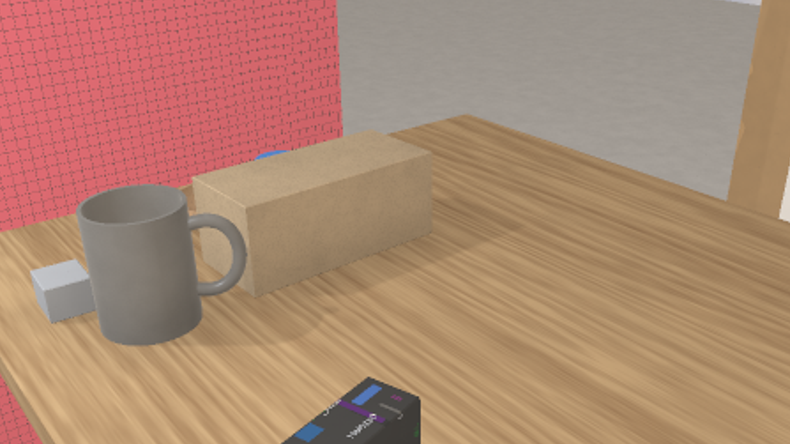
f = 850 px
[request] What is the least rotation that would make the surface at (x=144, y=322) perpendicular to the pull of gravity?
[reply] 90 deg
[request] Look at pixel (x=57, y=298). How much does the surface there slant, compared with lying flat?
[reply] 89 deg
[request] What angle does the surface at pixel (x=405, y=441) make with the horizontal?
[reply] 90 deg
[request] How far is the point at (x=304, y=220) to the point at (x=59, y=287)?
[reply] 183mm
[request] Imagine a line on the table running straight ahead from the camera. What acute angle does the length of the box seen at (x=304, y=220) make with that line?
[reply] 51 deg
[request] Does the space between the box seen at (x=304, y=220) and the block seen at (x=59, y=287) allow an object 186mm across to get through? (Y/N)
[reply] N
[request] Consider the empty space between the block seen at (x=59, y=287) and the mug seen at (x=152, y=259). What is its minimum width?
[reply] 10mm
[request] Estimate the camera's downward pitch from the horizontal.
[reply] 24 deg
